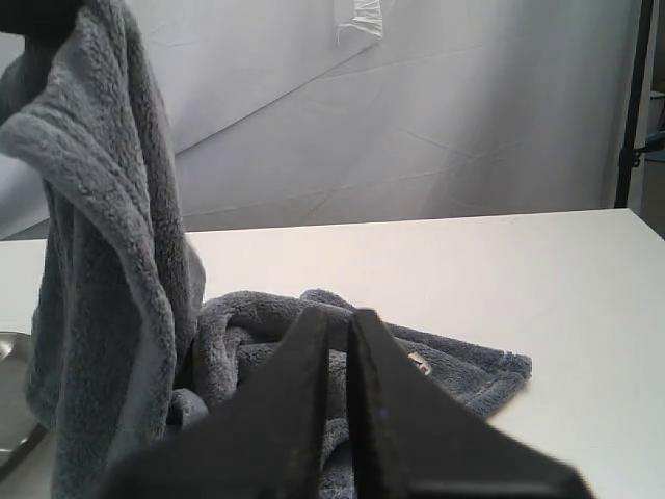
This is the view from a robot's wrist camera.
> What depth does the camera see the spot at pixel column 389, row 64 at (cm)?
~71.6 cm
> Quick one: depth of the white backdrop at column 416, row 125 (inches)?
~29.5 in
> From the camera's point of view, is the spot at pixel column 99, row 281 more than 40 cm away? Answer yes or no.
no
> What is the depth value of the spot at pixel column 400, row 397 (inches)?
~3.0 in
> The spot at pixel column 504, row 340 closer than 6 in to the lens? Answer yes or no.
no
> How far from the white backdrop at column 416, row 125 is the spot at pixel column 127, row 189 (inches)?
~25.1 in
